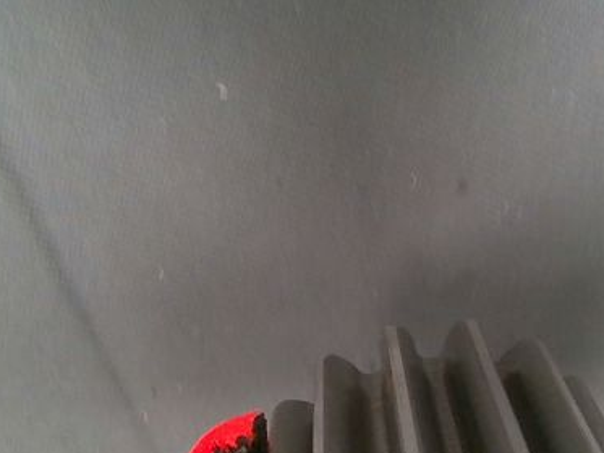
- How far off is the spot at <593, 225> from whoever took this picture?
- approximately 11.1 centimetres
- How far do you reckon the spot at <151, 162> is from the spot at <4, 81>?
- approximately 2.2 centimetres
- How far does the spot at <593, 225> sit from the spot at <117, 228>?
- approximately 8.3 centimetres
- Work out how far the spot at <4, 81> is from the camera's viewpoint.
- approximately 9.8 centimetres
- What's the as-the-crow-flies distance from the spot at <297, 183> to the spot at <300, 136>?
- approximately 0.8 centimetres
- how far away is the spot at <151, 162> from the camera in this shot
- approximately 10.4 centimetres
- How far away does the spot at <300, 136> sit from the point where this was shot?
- approximately 10.3 centimetres
